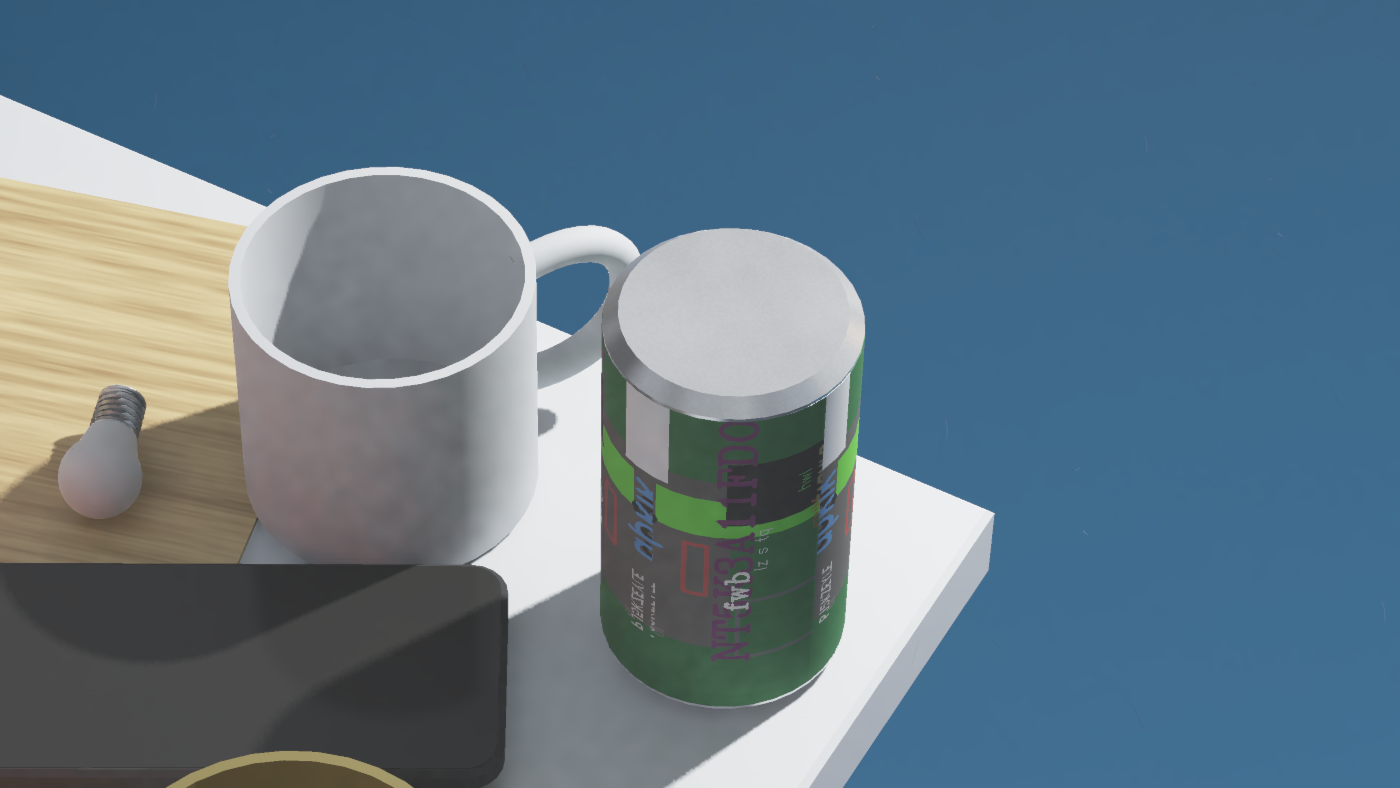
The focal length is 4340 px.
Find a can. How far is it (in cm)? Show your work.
Position in the image: (728, 465)
Edge pixels: (601, 467), (855, 469)
Span in pixels = √((855 − 601)² + (469 − 467)²) = 254 px
True span ≈ 6.5 cm
Distance = focal length × true span ÷ span in pixels = 4340 × 6.5 ÷ 254 = 111.1 cm
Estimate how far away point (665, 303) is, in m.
1.086
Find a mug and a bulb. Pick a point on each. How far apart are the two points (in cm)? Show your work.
Mug: pixel (395, 314), depth ≈ 121.7 cm
Bulb: pixel (106, 457), depth ≈ 117.8 cm
Offset in the image plane ≈ 8.5 cm
Depth offset = 121.7 − 117.8 = 3.9 cm
Straight-line distance = √(offset in the image plane² + depth offset²) = √(8.5² + 3.9²) = 9.4 cm
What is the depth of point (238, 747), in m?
1.130
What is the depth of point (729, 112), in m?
2.554
